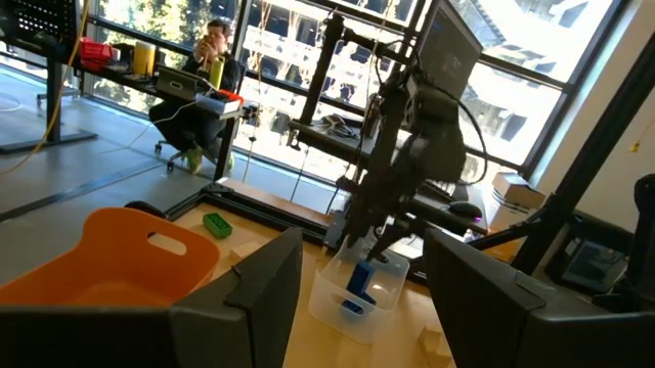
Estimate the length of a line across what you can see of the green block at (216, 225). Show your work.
Actual span ≈ 7.3 cm
Endpoints: (205, 214), (228, 237)
Span in the image = √((228 - 205)² + (237 - 214)²) = 33 px
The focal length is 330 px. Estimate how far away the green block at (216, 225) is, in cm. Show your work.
Distance = focal length · actual span / span in the image = 330 · 7.3 / 33 = 73.0 cm
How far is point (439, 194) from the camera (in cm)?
130.4
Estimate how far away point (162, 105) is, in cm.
236.0
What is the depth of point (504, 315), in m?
0.061
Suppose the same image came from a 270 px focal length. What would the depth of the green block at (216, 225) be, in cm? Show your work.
Distance = focal length · actual span / span in the image = 270 · 7.3 / 33 = 59.7 cm
